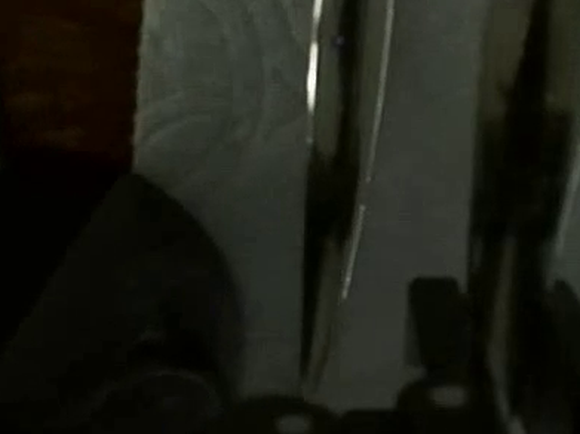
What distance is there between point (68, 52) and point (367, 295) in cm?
7.4

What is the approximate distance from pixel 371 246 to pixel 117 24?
6.4cm

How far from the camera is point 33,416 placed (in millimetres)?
118

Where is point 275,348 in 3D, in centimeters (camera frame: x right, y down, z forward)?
(-0.3, 2.7, 22.0)

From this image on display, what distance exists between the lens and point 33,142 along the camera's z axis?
0.671ft

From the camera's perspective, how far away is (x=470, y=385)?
13.1 centimetres

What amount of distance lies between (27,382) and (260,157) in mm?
93

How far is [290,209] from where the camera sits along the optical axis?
0.211 metres

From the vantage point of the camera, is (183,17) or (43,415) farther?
(183,17)

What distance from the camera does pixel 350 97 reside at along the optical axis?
0.203 m

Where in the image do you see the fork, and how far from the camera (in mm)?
(356, 43), 200 mm

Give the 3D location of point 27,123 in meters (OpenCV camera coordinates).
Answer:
(-0.049, -0.017, 0.204)

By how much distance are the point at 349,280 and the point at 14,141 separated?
70mm

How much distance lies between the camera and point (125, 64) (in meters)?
0.202

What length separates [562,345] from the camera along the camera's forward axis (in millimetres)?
145

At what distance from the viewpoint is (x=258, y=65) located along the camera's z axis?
201 millimetres
